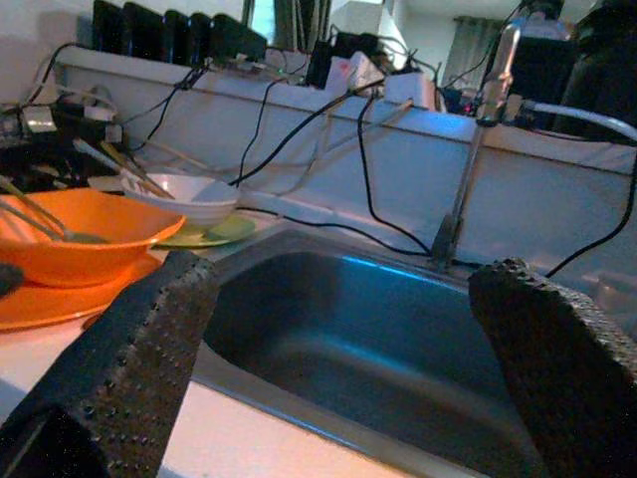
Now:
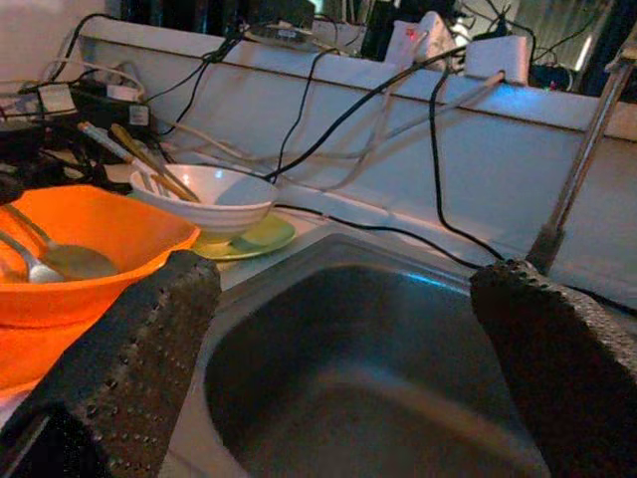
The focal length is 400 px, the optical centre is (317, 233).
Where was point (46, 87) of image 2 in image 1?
[28, 108]
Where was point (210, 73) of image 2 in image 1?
[179, 97]
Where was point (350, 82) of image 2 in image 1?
[298, 105]
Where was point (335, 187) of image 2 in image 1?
[288, 192]
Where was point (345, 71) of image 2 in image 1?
[293, 96]
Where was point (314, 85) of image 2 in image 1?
[267, 107]
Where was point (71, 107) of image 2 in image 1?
[51, 126]
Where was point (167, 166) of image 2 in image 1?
[148, 175]
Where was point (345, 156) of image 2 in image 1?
[295, 165]
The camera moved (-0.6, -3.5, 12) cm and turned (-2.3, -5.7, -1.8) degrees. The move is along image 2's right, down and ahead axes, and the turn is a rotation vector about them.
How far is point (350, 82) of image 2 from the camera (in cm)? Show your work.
Match in image 1: (298, 105)
Lens distortion: small
Corrected for the turn = (298, 105) rotated by (2.3, 5.7, 1.8) degrees = (342, 87)
Parallax in x = 342 - 350 = -8 px, too small to triangulate
Depth: about 55.0 cm
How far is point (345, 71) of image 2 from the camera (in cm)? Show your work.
Match in image 1: (293, 96)
Lens distortion: small
Corrected for the turn = (293, 96) rotated by (2.3, 5.7, 1.8) degrees = (337, 78)
Parallax in x = 337 - 345 = -8 px, too small to triangulate
Depth: about 54.9 cm
